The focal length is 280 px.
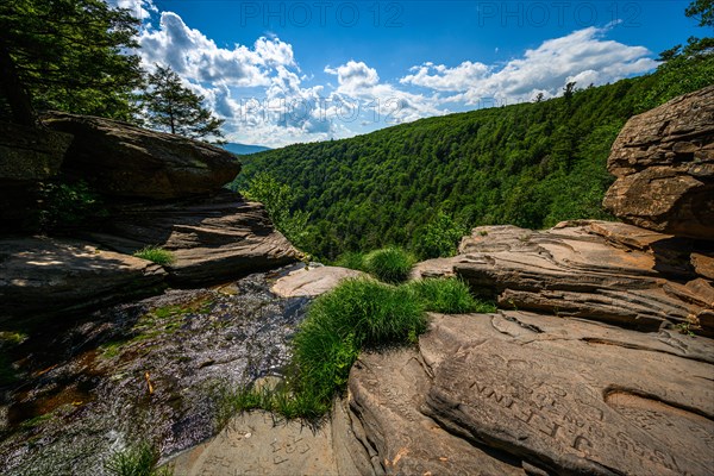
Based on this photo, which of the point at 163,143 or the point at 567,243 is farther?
the point at 163,143

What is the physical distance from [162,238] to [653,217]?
14647 millimetres

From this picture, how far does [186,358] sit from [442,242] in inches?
1179

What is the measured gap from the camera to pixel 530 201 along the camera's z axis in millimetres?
51812

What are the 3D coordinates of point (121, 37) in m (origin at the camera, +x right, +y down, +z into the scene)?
(-8.98, -7.66, 10.64)

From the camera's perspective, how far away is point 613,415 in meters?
3.21

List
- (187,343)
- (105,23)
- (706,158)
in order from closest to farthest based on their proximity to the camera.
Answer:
(706,158)
(187,343)
(105,23)

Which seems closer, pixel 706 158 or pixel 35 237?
pixel 706 158

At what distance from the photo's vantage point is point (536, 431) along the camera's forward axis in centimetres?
307

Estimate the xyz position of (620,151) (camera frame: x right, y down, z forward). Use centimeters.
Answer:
(577, -189, 609)

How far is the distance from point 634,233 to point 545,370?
5.55 metres

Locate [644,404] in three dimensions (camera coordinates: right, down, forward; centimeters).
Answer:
(361, 208, 350)

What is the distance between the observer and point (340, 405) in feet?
14.6

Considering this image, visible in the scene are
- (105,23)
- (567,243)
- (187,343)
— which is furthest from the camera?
(105,23)

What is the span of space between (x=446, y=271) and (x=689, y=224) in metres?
5.53

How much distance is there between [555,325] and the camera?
5.65m

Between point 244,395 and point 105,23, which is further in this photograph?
point 105,23

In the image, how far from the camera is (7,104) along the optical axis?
9266mm

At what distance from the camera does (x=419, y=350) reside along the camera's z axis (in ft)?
16.9

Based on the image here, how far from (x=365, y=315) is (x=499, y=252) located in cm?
564

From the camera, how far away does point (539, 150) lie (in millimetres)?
78312

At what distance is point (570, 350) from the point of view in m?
4.60

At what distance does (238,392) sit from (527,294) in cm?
653
